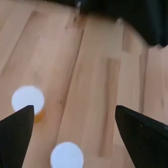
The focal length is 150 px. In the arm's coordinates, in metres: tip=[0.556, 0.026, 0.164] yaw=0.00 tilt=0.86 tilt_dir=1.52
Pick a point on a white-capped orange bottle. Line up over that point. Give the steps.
White-capped orange bottle: pixel (27, 100)
Spot straight below the gripper: (62, 142)
Gap right in the image ≈ -0.053 m
Gap up in the image ≈ 0.045 m
Image right, in the arm's axes = (cos(yaw), sin(yaw)) = (cos(0.00), sin(0.00)) = (1.000, 0.000)
Image up, in the arm's axes = (-sin(yaw), cos(yaw)) = (0.000, 1.000)
Move = gap right × image right + gap up × image up = -0.053 × (1.000, 0.000) + 0.045 × (0.000, 1.000) = (-0.053, 0.045) m
Goal = tip + move = (0.556, 0.026) + (-0.053, 0.045) = (0.503, 0.071) m
Distance to move = √((-0.053)² + 0.045²) = 0.070 m
Lined up already (within 0.02 m)? 0.070 ≥ 0.02, so no
